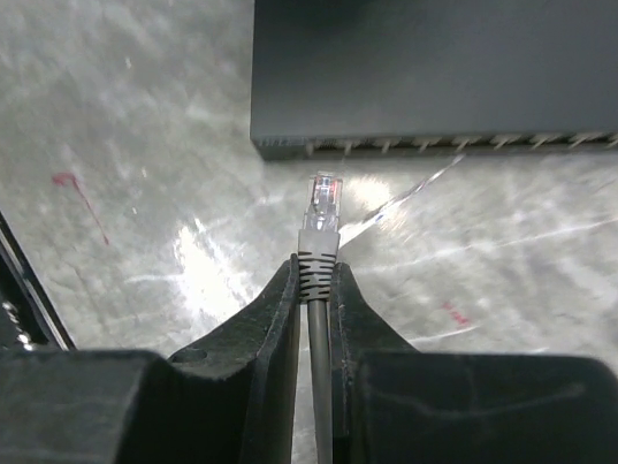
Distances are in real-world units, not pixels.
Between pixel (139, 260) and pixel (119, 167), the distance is 0.04 meters.
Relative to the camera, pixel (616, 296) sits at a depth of 0.17 meters.
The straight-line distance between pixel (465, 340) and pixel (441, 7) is 0.13 meters.
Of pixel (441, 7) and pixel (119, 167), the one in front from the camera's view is pixel (441, 7).
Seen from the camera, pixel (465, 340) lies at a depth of 0.17 meters.
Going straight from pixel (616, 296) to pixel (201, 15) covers 0.21 meters.
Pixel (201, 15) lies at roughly 0.21 meters from the camera.
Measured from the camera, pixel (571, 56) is 0.16 meters away.
